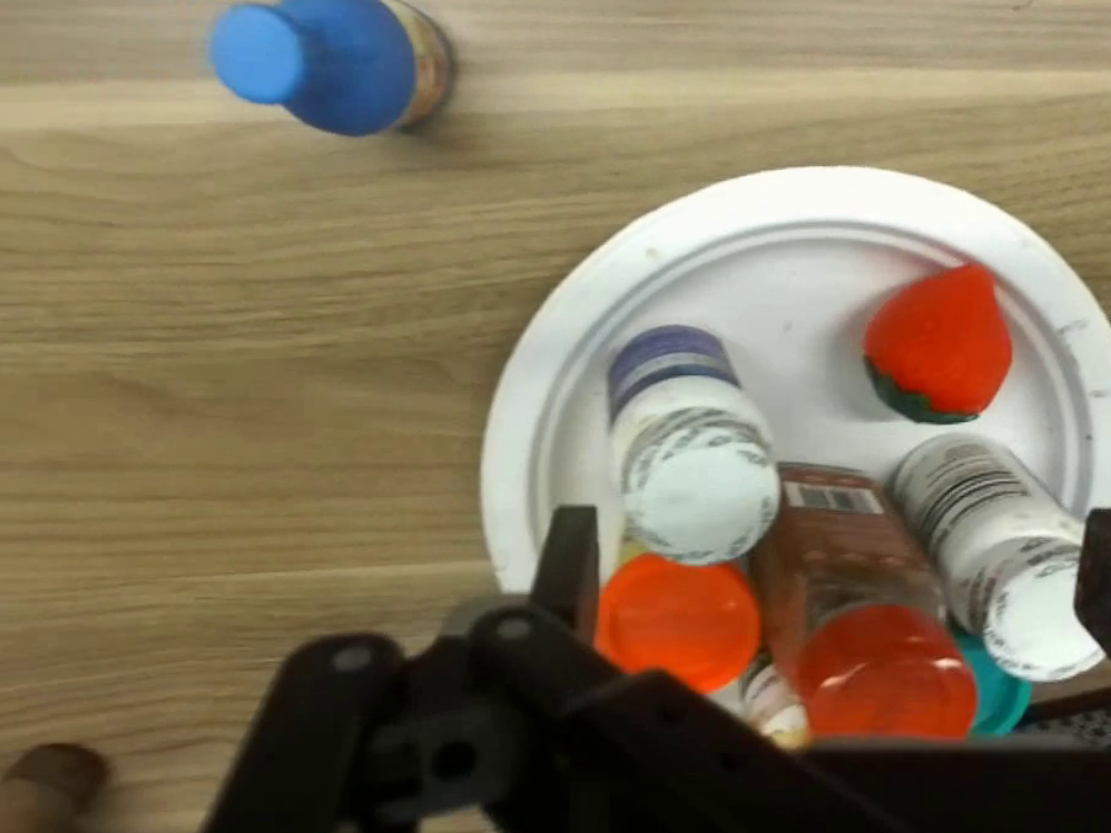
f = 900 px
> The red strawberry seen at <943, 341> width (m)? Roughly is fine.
About 0.04 m
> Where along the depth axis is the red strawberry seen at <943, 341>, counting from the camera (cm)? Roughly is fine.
About 26 cm
